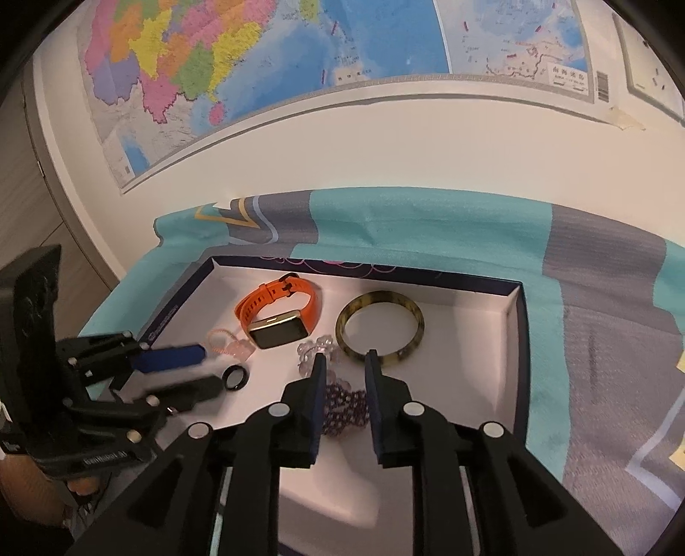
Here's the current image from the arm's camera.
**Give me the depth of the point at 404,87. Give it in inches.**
6.7in.

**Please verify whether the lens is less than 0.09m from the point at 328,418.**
No.

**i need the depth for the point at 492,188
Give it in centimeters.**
20.3cm.

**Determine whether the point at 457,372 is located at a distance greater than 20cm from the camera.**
No.

